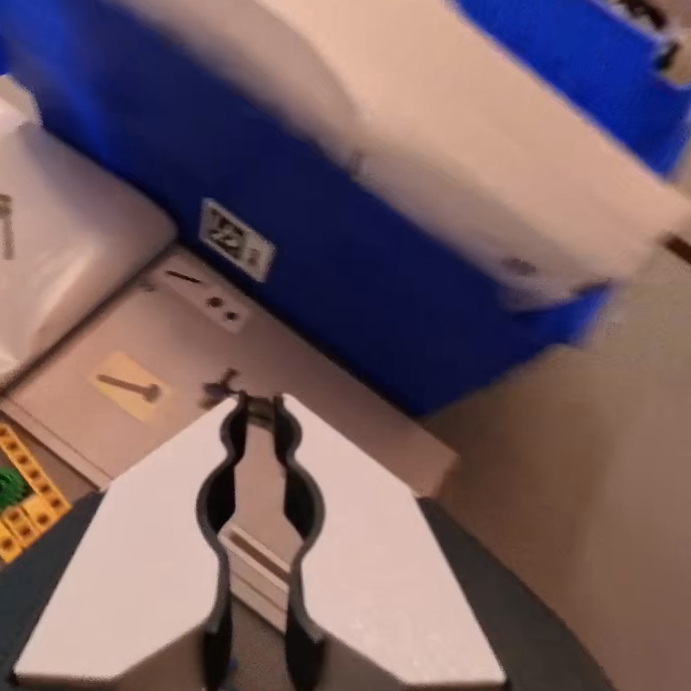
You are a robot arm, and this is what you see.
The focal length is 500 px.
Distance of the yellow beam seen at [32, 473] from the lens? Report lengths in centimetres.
18.6 centimetres, roughly.

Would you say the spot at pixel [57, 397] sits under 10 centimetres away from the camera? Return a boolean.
false

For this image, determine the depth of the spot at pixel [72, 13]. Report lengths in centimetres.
Depth: 20.8 centimetres.

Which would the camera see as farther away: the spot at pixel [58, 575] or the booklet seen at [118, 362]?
the booklet seen at [118, 362]

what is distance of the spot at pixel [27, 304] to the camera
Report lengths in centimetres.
20.8 centimetres, roughly.

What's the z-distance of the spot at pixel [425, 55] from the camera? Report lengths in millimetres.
Around 174 millimetres.

